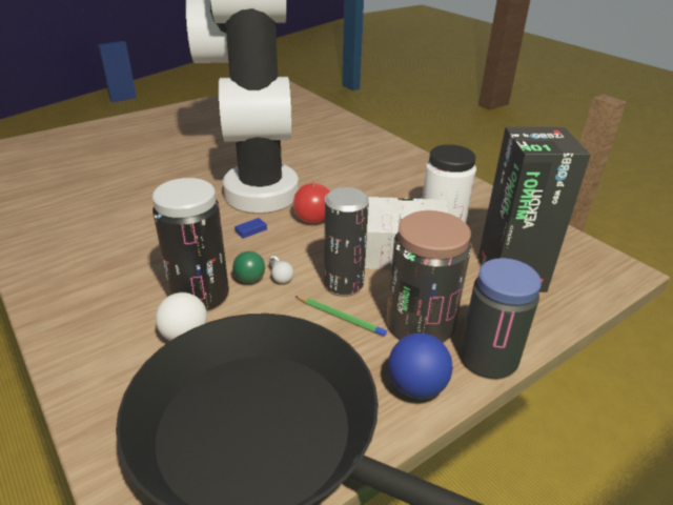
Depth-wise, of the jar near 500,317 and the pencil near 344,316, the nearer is the jar.
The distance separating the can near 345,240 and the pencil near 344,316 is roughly 9.3 cm.
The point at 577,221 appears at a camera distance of 200.8 cm.
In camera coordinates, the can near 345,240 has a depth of 65.3 cm.
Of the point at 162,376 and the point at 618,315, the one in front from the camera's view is the point at 162,376.
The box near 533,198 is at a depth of 63.7 cm.
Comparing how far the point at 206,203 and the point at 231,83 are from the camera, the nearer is the point at 206,203.
